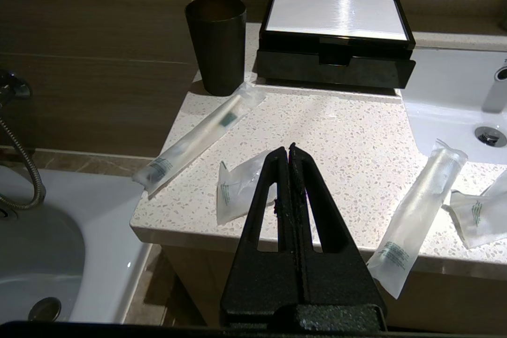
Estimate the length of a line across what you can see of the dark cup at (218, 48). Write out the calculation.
True size ≈ 6.4 cm
Edges: (194, 48), (244, 48)
Size in pixels = 244 − 194 = 50 px
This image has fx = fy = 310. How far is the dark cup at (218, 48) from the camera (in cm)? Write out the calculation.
Distance = focal length × true size ÷ size in pixels = 310 × 6.4 ÷ 50 = 39.7 cm
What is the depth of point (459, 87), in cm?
60.1
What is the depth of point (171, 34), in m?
0.464
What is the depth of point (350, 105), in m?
0.428
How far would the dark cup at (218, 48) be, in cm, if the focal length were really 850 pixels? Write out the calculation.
Distance = focal length × true size ÷ size in pixels = 850 × 6.4 ÷ 50 = 108.8 cm
